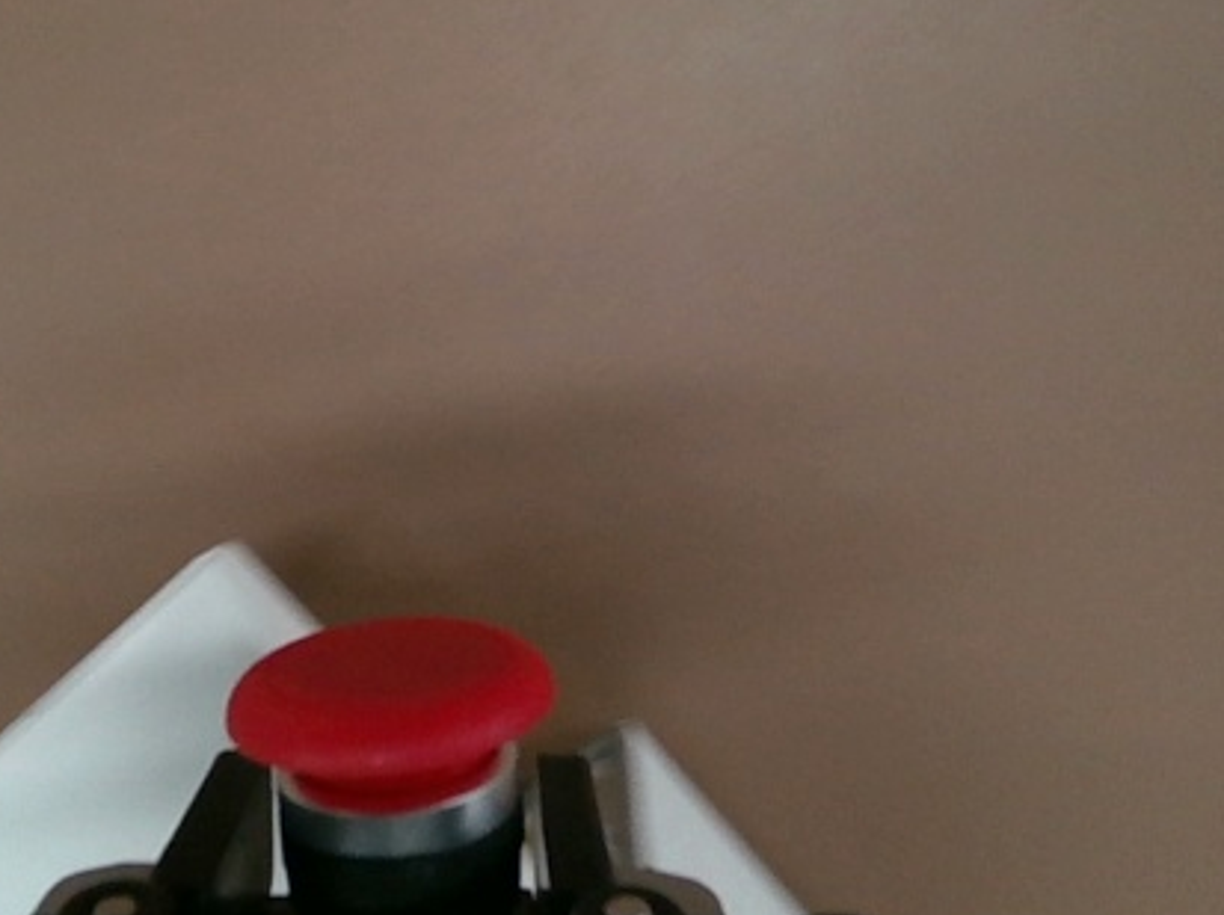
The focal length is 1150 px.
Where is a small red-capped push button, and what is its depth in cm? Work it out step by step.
Location: (389, 715)
Edge pixels: (232, 732), (551, 700)
Size in pixels = sqrt((551 - 232)**2 + (732 - 700)**2) = 321 px
Physical size ~ 3.8 cm
Distance from the camera = focal length * physical size / size in pixels = 1150 * 3.8 / 321 = 13.6 cm
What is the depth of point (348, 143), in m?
0.440
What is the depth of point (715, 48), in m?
0.423
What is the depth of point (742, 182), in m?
0.431
